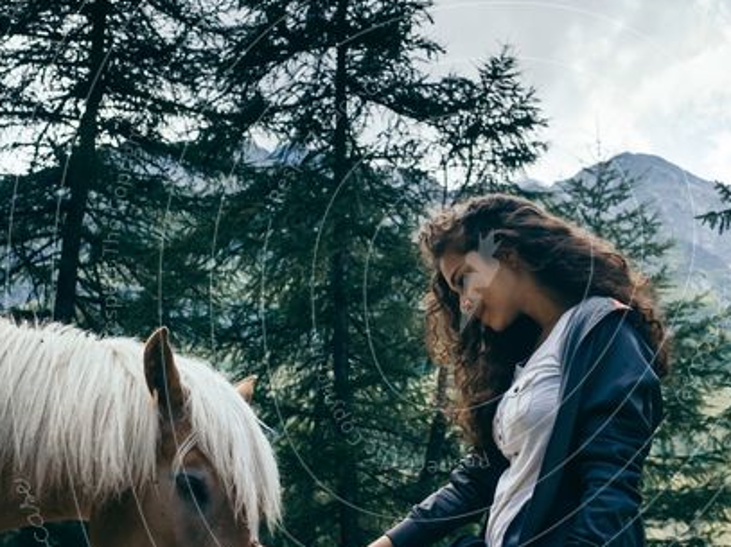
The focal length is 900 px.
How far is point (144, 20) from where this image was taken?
366 centimetres

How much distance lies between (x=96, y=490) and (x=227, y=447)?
33 centimetres

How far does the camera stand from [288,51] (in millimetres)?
4178

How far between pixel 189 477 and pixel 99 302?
1724 millimetres

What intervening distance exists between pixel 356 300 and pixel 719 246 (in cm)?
213

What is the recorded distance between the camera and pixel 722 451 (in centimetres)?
709

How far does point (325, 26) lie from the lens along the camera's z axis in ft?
14.1

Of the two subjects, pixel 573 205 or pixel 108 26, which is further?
pixel 573 205

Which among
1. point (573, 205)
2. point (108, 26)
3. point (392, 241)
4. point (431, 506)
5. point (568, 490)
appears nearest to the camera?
point (568, 490)

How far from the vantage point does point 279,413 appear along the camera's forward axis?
4933 millimetres

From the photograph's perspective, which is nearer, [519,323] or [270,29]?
[519,323]

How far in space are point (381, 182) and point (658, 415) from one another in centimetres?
320

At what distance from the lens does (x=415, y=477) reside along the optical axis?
528 cm

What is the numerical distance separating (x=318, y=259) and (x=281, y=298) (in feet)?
1.03

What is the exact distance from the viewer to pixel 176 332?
13.6ft

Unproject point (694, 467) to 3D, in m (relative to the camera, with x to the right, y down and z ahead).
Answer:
(2.70, 1.59, 7.05)

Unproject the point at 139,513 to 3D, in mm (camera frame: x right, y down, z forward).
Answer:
(-512, 553, 2104)

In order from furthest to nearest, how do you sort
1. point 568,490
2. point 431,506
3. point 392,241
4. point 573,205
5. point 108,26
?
point 573,205
point 392,241
point 108,26
point 431,506
point 568,490

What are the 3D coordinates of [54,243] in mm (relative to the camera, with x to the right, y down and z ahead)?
(-1166, -108, 3609)

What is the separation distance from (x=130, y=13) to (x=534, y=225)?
230 centimetres

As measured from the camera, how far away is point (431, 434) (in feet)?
17.4

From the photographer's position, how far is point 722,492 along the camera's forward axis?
22.4 feet

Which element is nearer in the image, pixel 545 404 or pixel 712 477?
pixel 545 404
